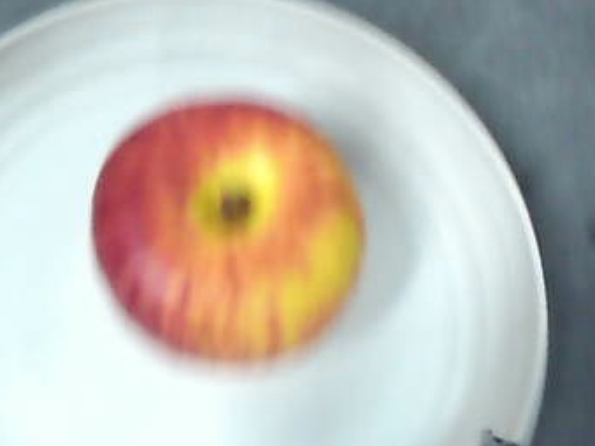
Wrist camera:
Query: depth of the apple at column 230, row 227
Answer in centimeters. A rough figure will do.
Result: 18 centimeters
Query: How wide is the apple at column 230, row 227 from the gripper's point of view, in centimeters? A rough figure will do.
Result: 7 centimeters
